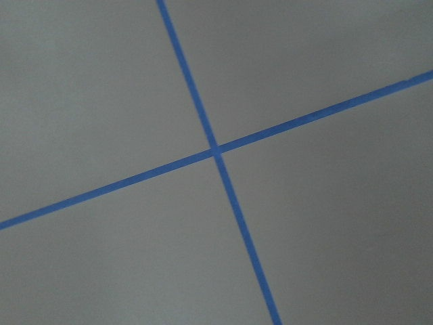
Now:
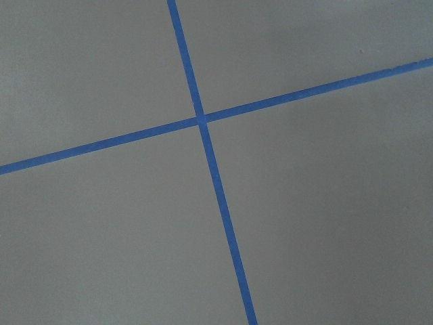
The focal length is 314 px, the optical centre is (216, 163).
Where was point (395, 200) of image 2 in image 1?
out of view
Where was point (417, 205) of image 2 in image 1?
out of view
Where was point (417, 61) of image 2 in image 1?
out of view
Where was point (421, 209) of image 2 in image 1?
out of view
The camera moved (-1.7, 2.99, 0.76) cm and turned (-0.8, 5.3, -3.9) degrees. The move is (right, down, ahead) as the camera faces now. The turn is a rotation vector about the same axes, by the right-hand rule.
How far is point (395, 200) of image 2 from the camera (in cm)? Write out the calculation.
Match in image 1: out of view, so can't triangulate
Depth by eye ≈ 37.2 cm
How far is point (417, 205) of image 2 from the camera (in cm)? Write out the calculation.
Match in image 1: out of view, so can't triangulate
Depth by eye ≈ 37.2 cm
